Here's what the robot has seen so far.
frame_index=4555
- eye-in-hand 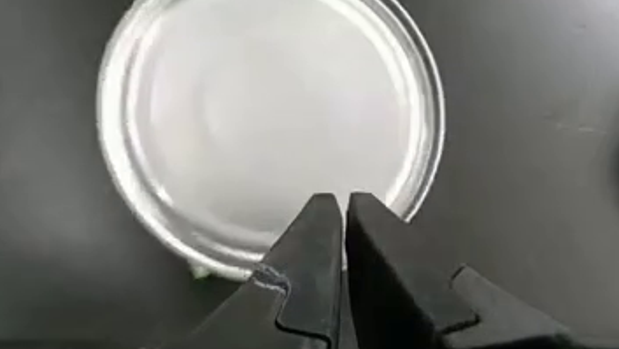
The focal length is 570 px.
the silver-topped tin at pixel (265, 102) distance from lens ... 134 mm.
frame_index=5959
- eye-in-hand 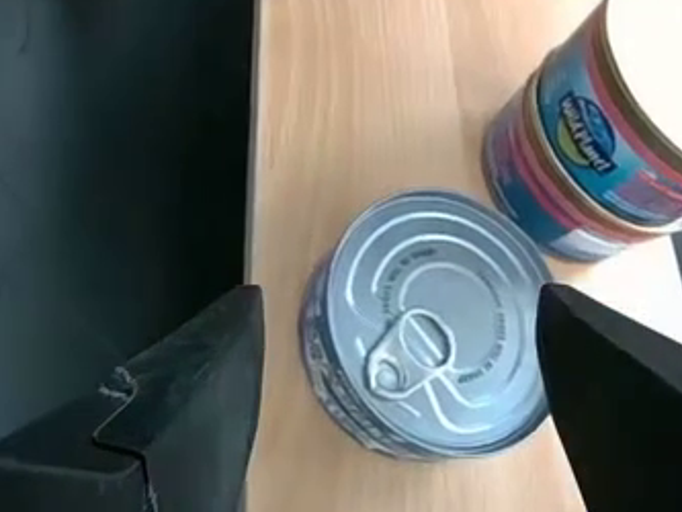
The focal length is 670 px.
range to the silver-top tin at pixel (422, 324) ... 209 mm.
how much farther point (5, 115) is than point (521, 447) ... 125 mm.
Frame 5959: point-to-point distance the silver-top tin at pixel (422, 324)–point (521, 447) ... 67 mm.
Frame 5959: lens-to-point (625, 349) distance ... 81 mm.
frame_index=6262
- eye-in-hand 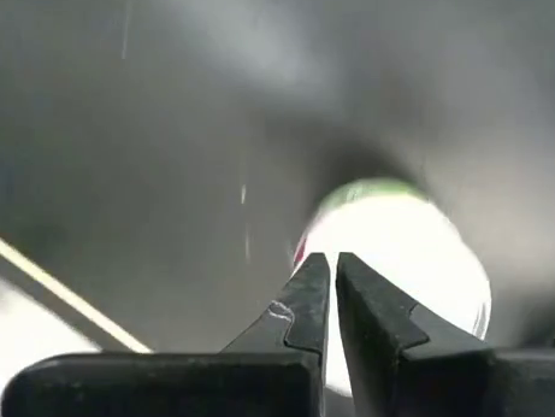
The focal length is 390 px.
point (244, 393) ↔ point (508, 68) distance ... 199 mm.
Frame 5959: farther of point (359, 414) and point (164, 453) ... Point (359, 414).
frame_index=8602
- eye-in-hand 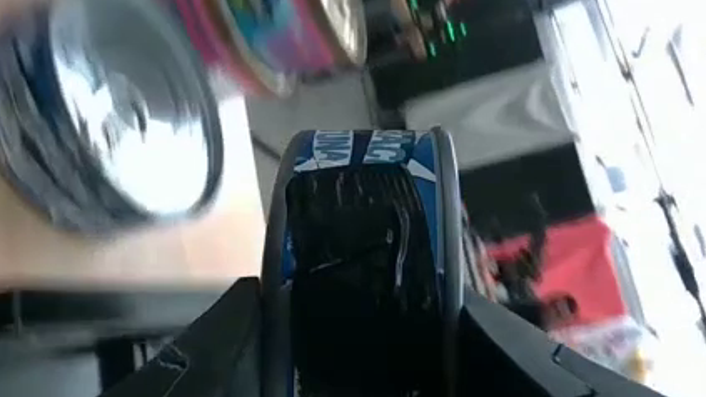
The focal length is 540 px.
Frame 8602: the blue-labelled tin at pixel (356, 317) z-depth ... 91 mm.
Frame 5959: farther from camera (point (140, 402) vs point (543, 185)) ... Point (543, 185).
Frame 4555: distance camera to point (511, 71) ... 227 mm.
